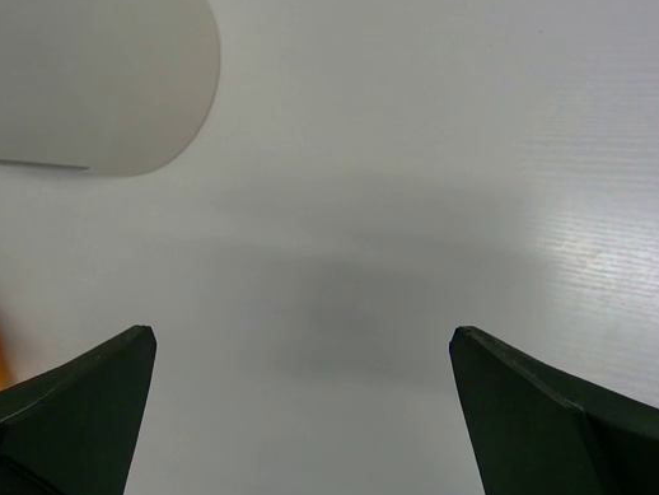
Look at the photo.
Okay, the spot at pixel (82,382) versus the spot at pixel (106,38): which one's closer to the camera?
the spot at pixel (82,382)
